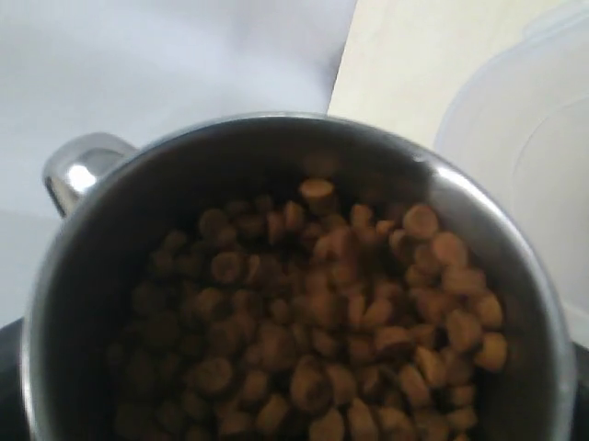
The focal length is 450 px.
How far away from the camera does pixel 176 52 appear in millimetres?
362

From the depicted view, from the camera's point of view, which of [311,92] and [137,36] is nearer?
[137,36]

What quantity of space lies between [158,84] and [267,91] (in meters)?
0.10

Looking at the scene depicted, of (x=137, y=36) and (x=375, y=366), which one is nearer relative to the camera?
(x=375, y=366)

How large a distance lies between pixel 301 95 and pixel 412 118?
115mm

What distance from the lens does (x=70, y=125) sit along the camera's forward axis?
1.080 ft

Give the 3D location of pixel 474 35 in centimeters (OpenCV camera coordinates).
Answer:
(13.4, -12.1, 33.6)

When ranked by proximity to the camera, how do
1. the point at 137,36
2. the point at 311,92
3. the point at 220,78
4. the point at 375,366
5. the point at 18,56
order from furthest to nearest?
the point at 311,92
the point at 220,78
the point at 137,36
the point at 18,56
the point at 375,366

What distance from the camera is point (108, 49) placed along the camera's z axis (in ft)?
1.09

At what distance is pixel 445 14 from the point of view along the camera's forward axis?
36.2cm

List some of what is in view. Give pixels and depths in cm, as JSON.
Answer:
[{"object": "kibble", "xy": [321, 340], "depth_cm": 8.0}]

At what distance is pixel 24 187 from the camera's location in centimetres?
32.0

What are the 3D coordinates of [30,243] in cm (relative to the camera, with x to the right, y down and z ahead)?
(-18.9, 3.1, 32.9)

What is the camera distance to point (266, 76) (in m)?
0.41

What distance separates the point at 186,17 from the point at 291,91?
115mm

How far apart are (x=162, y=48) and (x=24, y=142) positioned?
0.399 ft

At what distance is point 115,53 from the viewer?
1.105ft

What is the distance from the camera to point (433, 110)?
0.36 m
